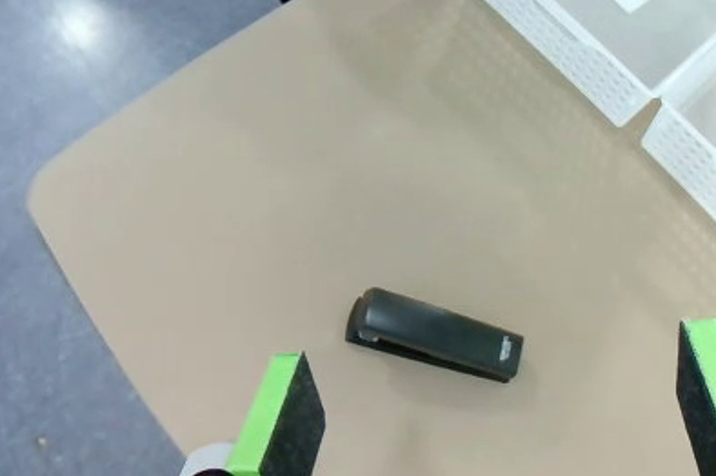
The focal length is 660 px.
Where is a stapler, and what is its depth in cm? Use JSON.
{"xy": [437, 335], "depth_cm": 41.4}
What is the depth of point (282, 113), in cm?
51.8
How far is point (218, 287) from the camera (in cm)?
45.4
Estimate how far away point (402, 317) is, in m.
0.410
